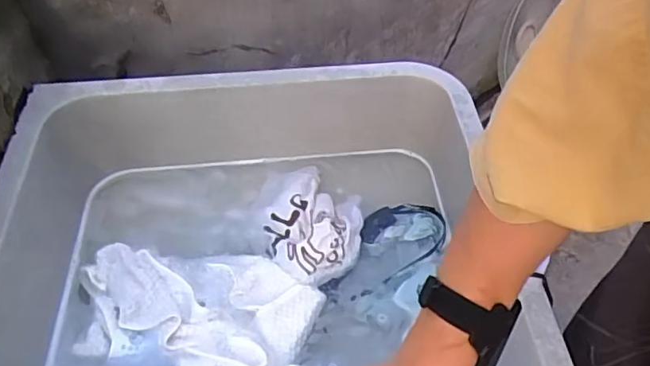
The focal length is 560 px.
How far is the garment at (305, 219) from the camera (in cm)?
77.0
